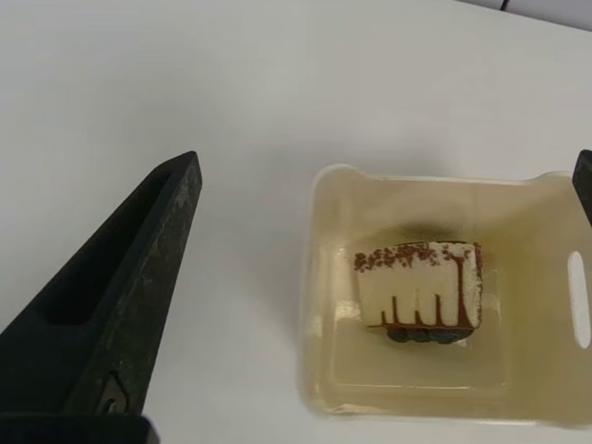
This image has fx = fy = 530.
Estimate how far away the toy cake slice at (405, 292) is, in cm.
27.7
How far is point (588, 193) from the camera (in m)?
0.12
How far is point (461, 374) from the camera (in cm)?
30.6
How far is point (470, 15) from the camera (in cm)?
40.0
